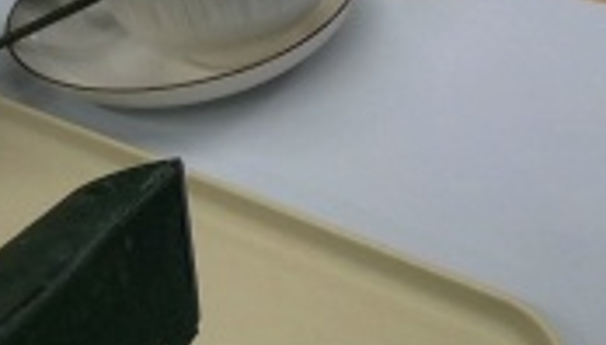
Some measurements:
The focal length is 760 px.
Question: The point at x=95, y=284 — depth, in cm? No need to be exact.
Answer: 8

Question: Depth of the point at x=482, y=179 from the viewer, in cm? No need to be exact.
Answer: 31

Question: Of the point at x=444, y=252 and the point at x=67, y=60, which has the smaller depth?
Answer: point at x=444, y=252

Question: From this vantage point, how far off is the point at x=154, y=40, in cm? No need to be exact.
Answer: 36

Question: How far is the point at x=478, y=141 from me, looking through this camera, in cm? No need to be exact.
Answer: 33

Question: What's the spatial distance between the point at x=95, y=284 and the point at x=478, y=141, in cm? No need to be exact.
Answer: 27

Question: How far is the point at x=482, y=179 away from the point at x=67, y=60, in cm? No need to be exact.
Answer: 22

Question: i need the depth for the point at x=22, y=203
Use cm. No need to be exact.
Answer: 35

